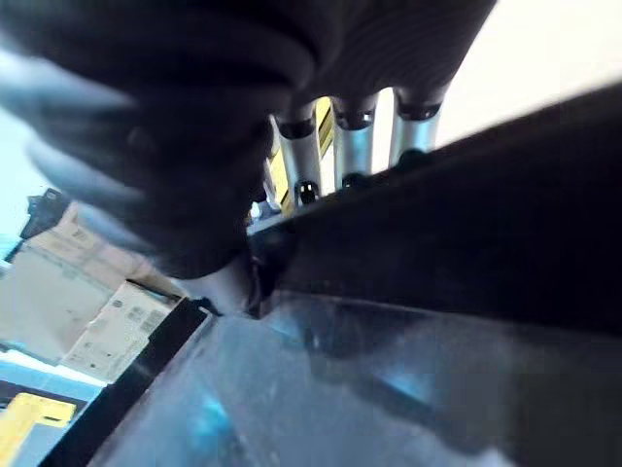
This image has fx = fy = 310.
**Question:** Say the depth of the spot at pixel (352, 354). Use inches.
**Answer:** 4.4 in.

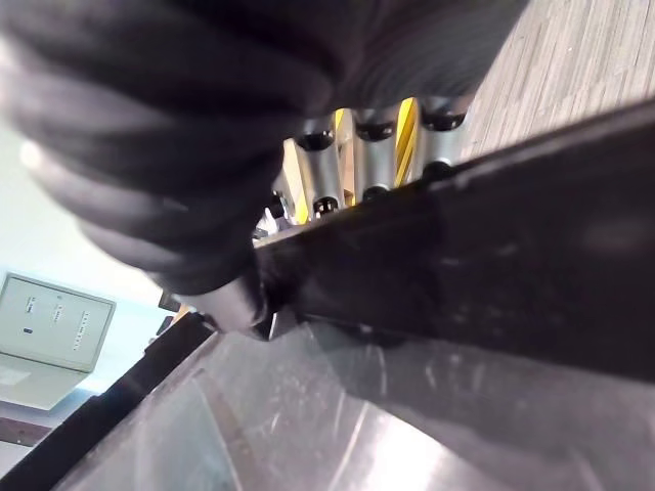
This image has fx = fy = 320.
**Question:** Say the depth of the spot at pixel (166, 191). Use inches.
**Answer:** 2.3 in.

